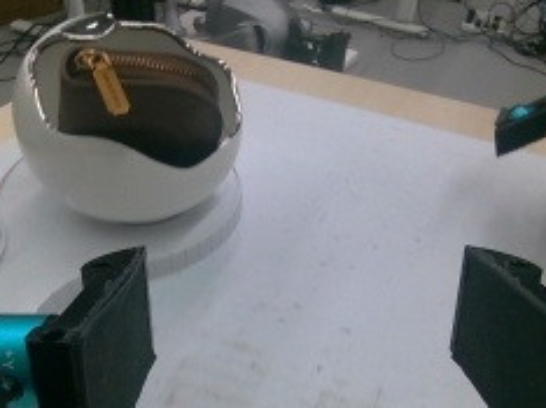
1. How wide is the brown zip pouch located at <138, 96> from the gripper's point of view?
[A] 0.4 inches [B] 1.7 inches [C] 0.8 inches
B
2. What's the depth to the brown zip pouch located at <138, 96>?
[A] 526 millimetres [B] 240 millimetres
B
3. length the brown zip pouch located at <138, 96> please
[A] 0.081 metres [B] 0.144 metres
A
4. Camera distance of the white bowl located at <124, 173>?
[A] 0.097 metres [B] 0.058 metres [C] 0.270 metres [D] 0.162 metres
C
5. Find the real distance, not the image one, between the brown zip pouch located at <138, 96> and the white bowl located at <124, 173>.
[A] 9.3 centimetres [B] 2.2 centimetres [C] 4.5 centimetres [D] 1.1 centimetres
C
